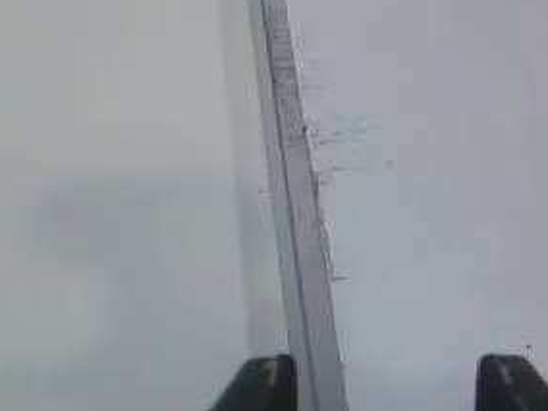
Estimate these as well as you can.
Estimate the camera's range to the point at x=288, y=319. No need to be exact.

35 cm

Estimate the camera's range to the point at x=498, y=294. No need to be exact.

34 cm

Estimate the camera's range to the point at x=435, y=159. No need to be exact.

39 cm

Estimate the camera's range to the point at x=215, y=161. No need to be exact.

41 cm

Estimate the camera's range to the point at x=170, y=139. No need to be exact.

42 cm

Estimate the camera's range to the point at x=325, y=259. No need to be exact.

36 cm

